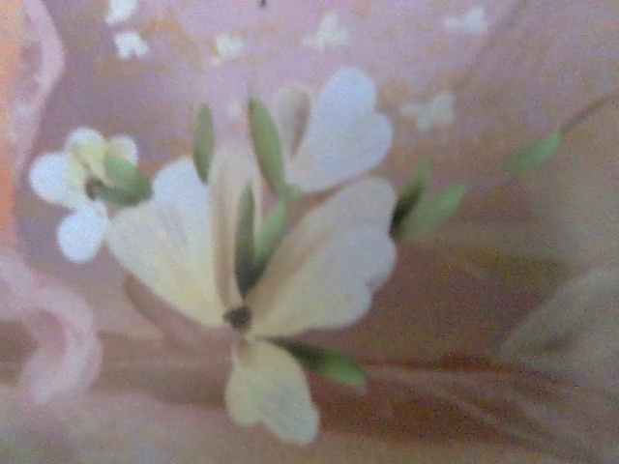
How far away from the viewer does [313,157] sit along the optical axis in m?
0.118

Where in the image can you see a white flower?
(281,262)

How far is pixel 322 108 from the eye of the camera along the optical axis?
0.389 ft

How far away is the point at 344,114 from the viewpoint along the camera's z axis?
118 mm
